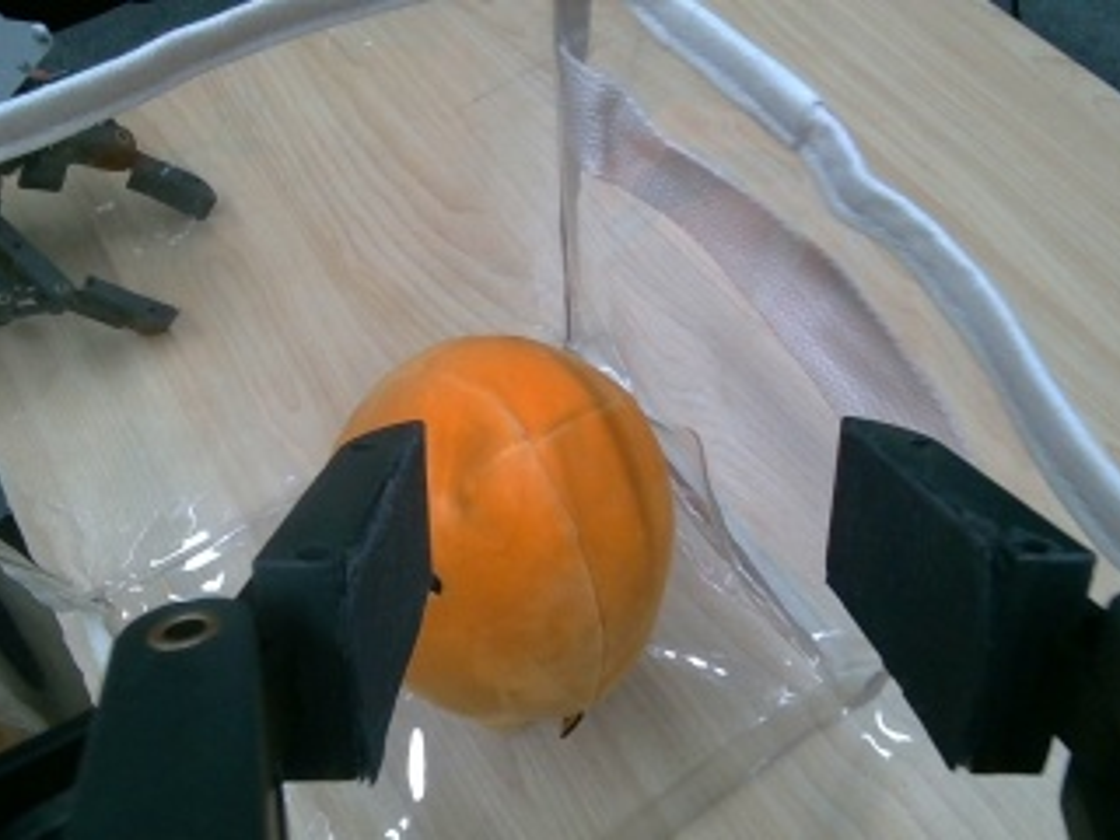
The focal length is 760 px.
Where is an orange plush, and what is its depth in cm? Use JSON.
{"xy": [547, 481], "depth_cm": 19.7}
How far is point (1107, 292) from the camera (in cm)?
37.2
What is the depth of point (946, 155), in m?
0.409
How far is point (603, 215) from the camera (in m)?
0.398
